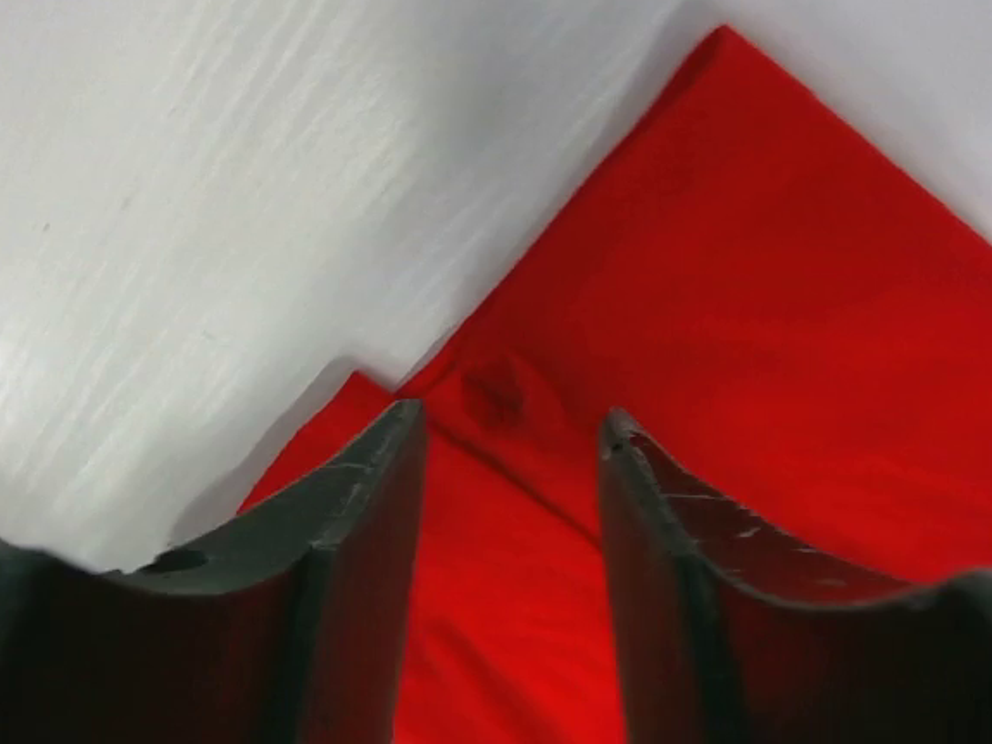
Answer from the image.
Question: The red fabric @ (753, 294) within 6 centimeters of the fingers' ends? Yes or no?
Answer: No

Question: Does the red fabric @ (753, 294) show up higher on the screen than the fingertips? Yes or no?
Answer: Yes

